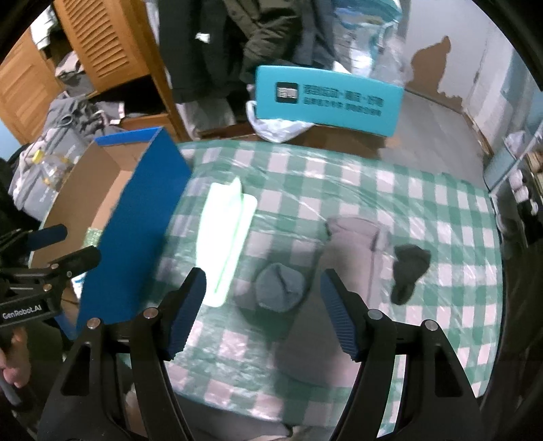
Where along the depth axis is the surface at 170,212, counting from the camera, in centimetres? 30.6 cm
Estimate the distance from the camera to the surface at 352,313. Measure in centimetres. 7.5 cm
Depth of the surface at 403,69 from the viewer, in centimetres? 33.2 cm
